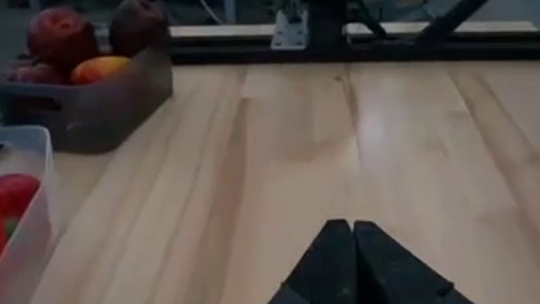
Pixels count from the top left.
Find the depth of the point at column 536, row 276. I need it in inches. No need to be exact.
Depth: 14 inches.
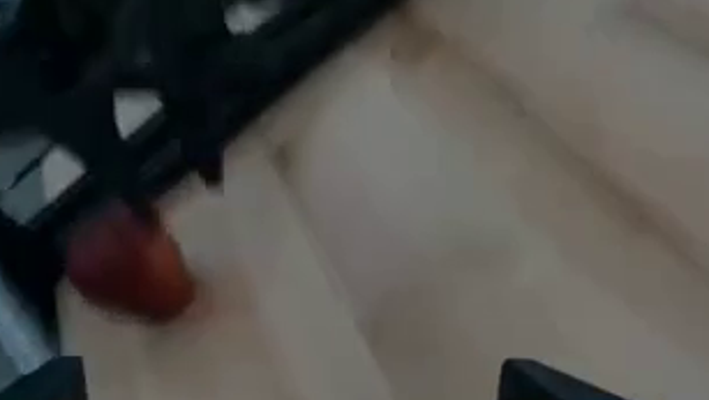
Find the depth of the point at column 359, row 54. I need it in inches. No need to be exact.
Depth: 21 inches.
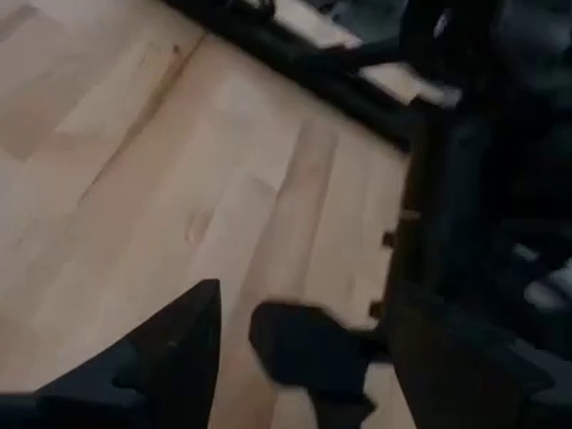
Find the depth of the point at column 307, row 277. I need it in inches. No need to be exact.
Depth: 15 inches.
